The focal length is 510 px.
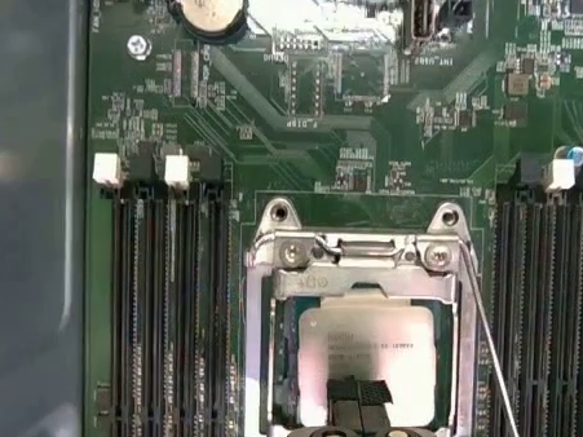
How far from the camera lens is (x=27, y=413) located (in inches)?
5.85

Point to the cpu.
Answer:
[369, 331]

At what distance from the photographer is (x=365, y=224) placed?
0.560 feet

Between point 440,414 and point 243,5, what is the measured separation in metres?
0.147

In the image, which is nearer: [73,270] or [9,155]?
[9,155]

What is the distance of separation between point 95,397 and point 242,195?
0.274 feet

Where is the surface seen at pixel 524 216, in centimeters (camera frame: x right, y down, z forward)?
(7.8, -0.1, 16.5)

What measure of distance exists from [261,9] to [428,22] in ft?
0.180

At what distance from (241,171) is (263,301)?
0.044 metres

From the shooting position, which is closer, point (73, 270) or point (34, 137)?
point (34, 137)

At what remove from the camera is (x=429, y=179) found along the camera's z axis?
16.9 cm

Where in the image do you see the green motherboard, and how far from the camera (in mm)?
[340,83], 169 mm

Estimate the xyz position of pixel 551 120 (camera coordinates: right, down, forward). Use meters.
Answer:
(0.088, -0.033, 0.167)

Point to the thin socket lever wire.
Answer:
(499, 374)

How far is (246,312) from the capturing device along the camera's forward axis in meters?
0.172

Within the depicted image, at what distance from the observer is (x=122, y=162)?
159 mm

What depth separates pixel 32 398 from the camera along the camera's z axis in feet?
0.496

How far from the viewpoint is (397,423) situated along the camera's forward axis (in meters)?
0.161

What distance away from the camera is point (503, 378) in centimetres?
17.0
